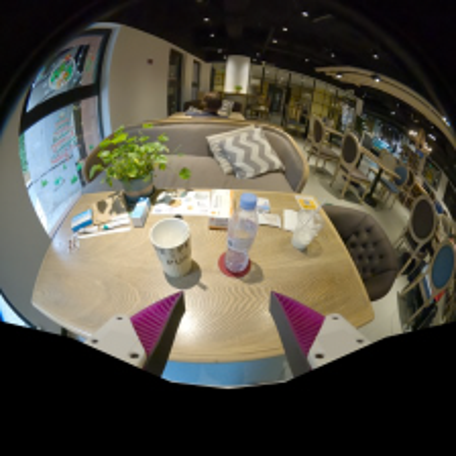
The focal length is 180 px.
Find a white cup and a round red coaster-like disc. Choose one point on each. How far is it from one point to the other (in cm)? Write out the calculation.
White cup: pixel (169, 239), depth ≈ 42.0 cm
Round red coaster-like disc: pixel (222, 267), depth ≈ 46.8 cm
Difference in the image plane ≈ 15.1 cm
Depth difference = 46.8 - 42.0 = 4.8 cm
Total distance = √(difference in the image plane² + depth difference²) = √(15.1² + 4.8²) = 15.8 cm
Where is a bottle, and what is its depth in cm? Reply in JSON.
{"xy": [243, 226], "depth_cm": 33.6}
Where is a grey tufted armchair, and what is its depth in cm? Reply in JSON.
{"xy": [373, 257], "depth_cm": 70.8}
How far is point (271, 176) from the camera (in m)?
1.325
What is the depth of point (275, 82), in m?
4.241
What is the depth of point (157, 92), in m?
2.184
